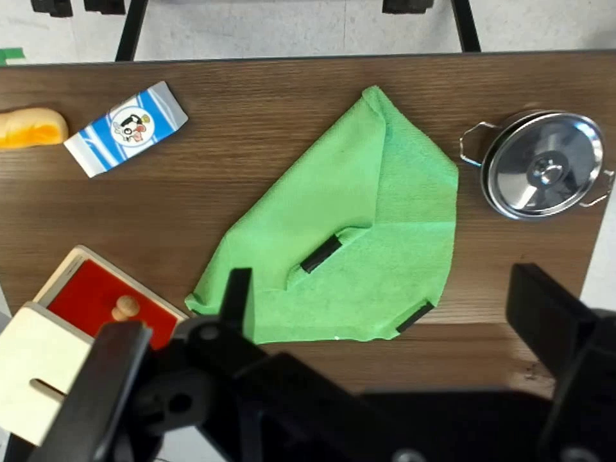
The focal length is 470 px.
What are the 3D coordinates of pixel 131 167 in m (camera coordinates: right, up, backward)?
(-0.170, 0.061, -0.453)

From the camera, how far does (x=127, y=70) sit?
0.41 m

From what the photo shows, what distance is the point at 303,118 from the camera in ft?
1.40

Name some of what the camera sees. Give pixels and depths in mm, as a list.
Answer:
- milk carton (127, 129): 394 mm
- lidded metal pot (547, 167): 412 mm
- bread roll (13, 129): 415 mm

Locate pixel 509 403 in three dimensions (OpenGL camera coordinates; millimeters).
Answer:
(41, -35, -95)

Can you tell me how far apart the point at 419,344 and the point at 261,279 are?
20.4 cm

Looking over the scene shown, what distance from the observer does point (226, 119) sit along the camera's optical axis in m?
0.43

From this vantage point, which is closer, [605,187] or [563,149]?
[563,149]

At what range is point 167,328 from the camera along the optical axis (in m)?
0.50

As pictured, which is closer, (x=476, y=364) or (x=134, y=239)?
(x=134, y=239)

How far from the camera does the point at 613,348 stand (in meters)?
0.11

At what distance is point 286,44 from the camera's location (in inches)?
38.90

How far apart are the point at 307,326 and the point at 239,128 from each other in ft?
0.80

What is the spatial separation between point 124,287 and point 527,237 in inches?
16.60

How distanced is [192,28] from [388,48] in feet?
1.35

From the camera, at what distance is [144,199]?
469 mm

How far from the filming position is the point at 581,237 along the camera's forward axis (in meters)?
0.48

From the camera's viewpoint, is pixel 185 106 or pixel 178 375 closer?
pixel 178 375
